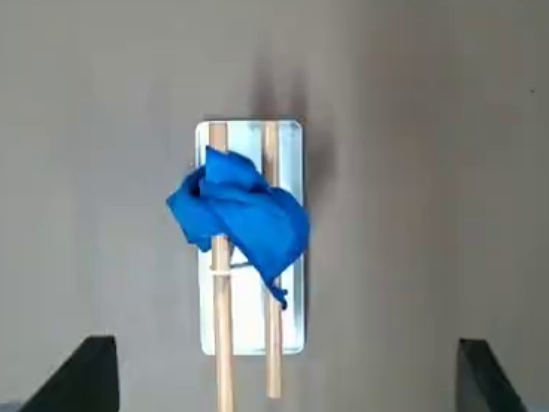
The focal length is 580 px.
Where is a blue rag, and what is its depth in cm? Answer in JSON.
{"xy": [224, 197], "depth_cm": 44.4}
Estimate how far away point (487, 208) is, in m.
0.61
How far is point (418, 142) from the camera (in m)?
0.60
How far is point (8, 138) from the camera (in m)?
0.58
